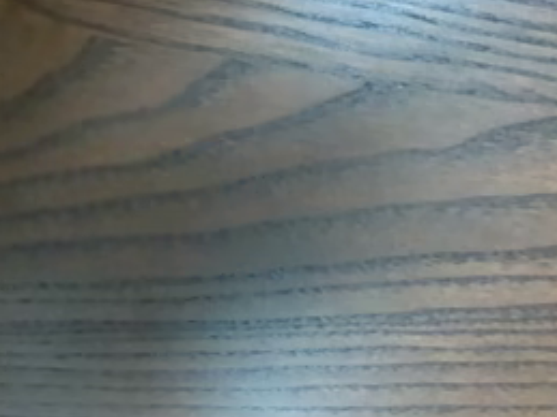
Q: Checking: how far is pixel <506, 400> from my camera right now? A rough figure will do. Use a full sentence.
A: Measured from the camera, pixel <506, 400> is 20 cm away.
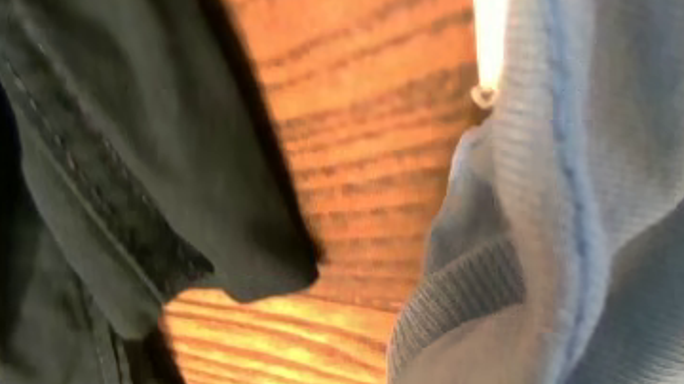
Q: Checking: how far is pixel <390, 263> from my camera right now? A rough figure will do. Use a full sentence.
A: Measured from the camera, pixel <390, 263> is 11 cm away.
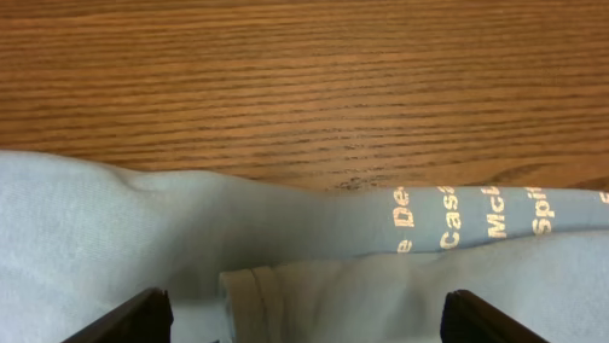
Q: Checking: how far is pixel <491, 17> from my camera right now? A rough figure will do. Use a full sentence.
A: Measured from the camera, pixel <491, 17> is 18 cm away.
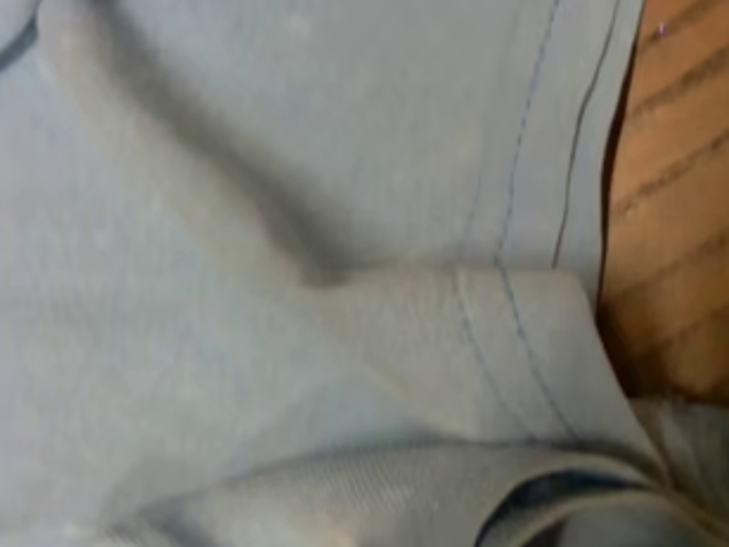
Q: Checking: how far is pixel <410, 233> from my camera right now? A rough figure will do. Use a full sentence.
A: Measured from the camera, pixel <410, 233> is 13 cm away.
